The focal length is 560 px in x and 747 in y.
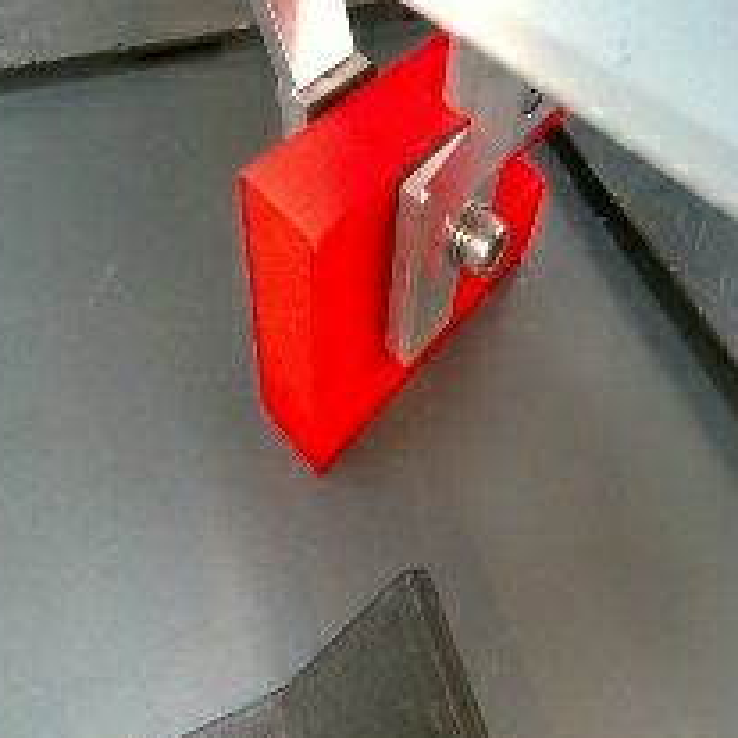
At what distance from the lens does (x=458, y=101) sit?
126 mm

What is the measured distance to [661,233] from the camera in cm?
19.3

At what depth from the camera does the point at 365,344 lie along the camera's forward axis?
0.138 meters

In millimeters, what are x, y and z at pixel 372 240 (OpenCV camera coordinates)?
(1, -20, 120)

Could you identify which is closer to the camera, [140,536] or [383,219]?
[383,219]

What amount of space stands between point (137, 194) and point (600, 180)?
0.169 m

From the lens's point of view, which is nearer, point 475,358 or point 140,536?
point 140,536

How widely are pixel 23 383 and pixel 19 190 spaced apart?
0.068 meters

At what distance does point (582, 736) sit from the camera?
128 mm

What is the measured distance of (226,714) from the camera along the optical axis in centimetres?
12.2

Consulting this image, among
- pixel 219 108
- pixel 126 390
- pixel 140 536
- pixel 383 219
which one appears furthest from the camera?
pixel 219 108

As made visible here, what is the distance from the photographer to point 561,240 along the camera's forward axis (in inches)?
8.14

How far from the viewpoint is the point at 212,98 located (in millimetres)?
229

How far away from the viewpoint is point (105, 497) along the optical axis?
0.472 feet

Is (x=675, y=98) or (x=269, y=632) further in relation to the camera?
(x=269, y=632)

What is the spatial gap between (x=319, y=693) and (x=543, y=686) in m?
0.056

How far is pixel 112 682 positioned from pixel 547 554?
11.0 cm

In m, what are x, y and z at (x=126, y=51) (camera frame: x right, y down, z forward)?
(-0.102, -0.100, 0.231)

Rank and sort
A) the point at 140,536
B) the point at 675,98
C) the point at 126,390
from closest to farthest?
1. the point at 675,98
2. the point at 140,536
3. the point at 126,390

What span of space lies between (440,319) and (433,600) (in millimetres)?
56

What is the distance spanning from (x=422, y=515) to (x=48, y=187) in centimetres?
16.0

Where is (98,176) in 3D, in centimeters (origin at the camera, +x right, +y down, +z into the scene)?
(-10.0, -5.4, 20.2)

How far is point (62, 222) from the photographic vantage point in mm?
190
